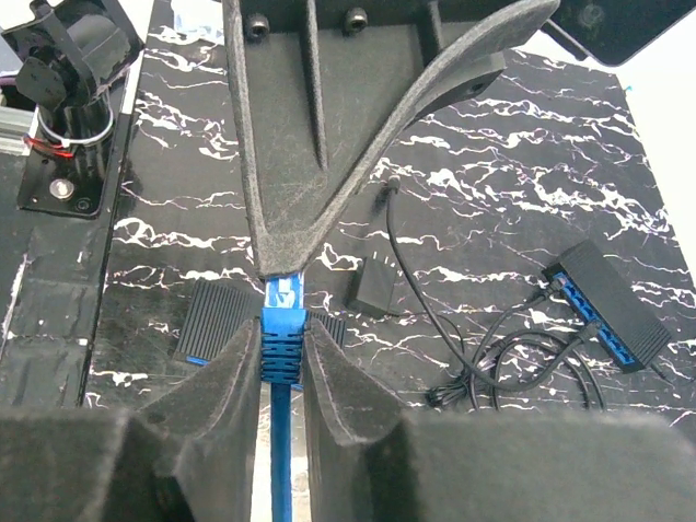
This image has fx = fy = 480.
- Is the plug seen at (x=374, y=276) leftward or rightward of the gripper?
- Confirmed: right.
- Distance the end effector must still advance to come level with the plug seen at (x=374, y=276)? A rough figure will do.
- Still 207 mm.
